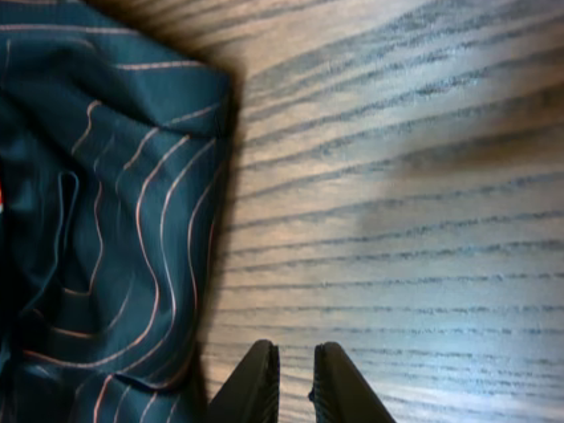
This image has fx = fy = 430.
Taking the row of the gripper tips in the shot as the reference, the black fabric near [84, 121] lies above it.
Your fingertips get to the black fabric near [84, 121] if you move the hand 0.071m left, 0.037m up and 0.070m forward.
